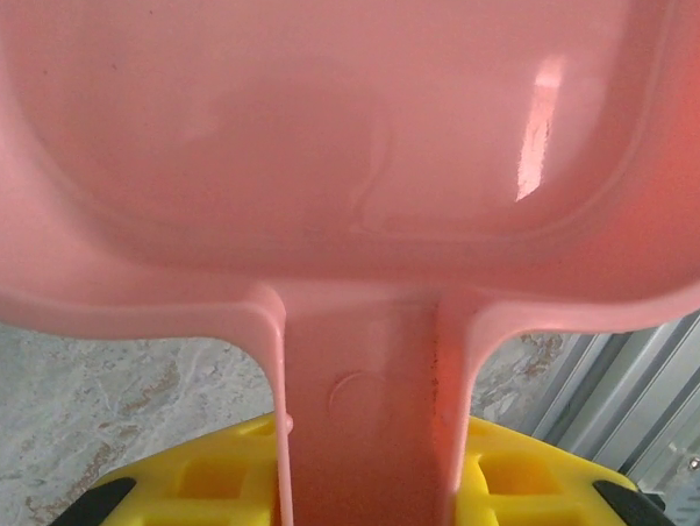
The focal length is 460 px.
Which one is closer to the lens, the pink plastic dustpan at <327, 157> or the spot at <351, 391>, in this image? The spot at <351, 391>.
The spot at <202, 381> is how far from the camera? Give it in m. Approx. 0.186m.
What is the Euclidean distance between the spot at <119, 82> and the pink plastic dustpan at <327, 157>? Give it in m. Approx. 0.040m.
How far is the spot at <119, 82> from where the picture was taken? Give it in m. Approx. 0.083m.
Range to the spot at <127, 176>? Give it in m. Approx. 0.087m.
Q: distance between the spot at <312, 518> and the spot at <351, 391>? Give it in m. Approx. 0.022m.
